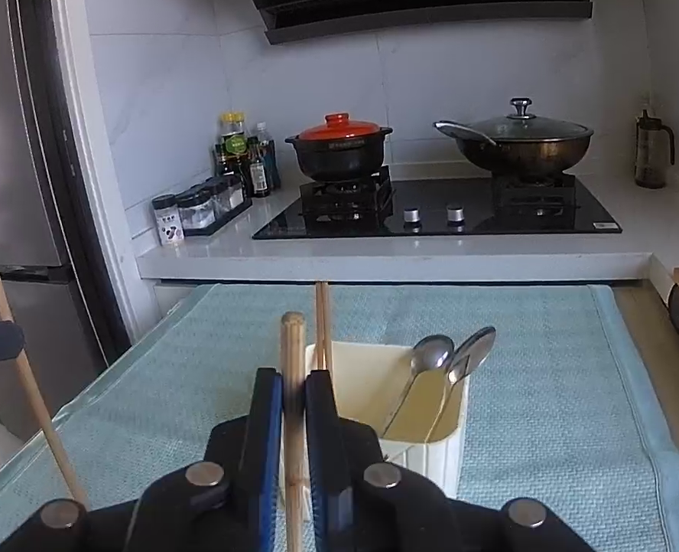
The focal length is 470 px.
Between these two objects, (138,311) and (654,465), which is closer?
(654,465)

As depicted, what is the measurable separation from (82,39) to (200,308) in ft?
1.980

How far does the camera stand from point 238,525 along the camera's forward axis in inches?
2.75

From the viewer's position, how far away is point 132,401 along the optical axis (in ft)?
1.951

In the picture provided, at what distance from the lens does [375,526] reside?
0.072 m

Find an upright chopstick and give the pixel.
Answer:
(293, 340)

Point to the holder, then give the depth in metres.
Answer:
(446, 454), 0.322 metres

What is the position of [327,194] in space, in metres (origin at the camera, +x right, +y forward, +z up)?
(-0.026, 1.068, 0.185)

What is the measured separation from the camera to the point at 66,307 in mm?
1028

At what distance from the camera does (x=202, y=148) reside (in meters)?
1.224

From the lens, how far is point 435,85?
3.957 feet

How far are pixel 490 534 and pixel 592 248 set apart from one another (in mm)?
793

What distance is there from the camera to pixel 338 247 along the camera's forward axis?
2.893ft

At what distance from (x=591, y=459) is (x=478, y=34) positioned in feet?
3.598

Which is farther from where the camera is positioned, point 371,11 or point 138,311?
point 371,11

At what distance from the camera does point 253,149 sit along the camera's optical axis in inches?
51.21

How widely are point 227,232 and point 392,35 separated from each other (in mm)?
707

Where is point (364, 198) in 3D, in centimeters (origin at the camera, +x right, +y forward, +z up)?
(5.7, 105.1, 17.3)

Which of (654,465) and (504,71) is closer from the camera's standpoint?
(654,465)
